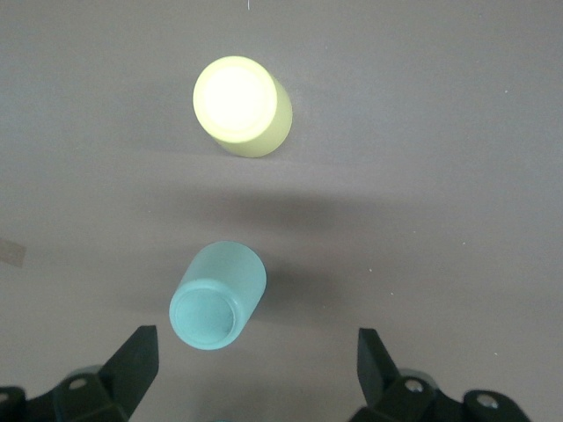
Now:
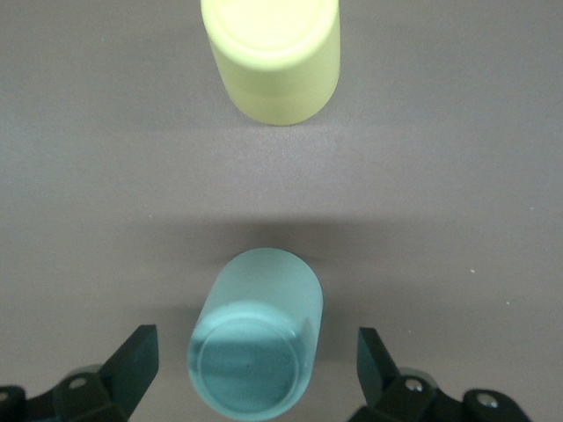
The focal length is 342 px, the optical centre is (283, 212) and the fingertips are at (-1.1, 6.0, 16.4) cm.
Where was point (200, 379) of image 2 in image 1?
[176, 323]
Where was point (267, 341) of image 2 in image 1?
[220, 305]
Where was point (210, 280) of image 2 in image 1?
[190, 258]
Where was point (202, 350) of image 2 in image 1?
[179, 304]
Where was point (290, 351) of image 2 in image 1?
[232, 312]
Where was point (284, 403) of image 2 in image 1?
[225, 340]
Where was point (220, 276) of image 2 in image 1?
[196, 257]
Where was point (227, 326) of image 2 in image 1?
[196, 292]
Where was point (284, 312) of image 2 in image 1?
[232, 289]
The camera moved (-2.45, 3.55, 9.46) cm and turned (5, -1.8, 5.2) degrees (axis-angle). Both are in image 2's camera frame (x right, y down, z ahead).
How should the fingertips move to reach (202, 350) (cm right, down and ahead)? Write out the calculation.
Same point in image 1: (179, 304)
Lens distortion: small
Without the rotation = (179, 304) rotated by (-5, 1.8, -5.2) degrees = (198, 345)
Parallax in y = 345 - 350 = -5 px, too small to triangulate
Estimated depth ~ 14.8 cm
Right of the camera = (x - centre x) * depth / focal length = (202 - 283) * 14.8 / 342 = -3.5 cm
Down from the camera = (y - centre y) * depth / focal length = (350 - 212) * 14.8 / 342 = 6.0 cm
From the fingertips = (right, down, depth) - fingertips = (-3.5, 6.0, 14.8) - (-1.1, 6.0, 16.4) = (-2.4, 0.0, -1.6) cm
Would closing now pinch that exact spot? maybe
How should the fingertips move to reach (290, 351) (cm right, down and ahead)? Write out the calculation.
Same point in image 1: (232, 312)
Lens distortion: small
Without the rotation = (232, 312) rotated by (-5, 1.8, -5.2) degrees = (252, 349)
Parallax in x = 252 - 290 = -38 px
Pixels from centre = 252 - 283 = -31 px
Depth = (focal length * move right - pixels from centre * move ahead) / parallax = (342 * (-2.45) - (-31) * 9.46) / (-38) = (-837.9 - (-293.26)) / (-38) = -544.64 / (-38) = 14.3 cm
Right of the camera = (x - centre x) * depth / focal length = (290 - 283) * 14.3 / 342 = 0.3 cm
Down from the camera = (y - centre y) * depth / focal length = (351 - 212) * 14.3 / 342 = 5.8 cm
From the fingertips = (right, down, depth) - fingertips = (0.3, 5.8, 14.3) - (-1.1, 6.0, 16.4) = (1.4, -0.2, -2.1) cm
Would closing now pinch that exact spot? yes
